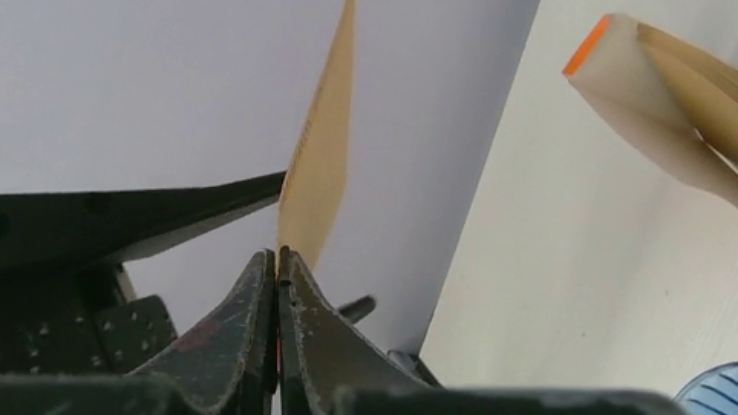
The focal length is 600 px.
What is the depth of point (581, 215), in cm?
54.8
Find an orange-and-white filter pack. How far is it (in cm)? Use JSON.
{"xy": [677, 114], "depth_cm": 42.2}
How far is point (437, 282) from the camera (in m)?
0.823
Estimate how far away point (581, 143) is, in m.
0.569
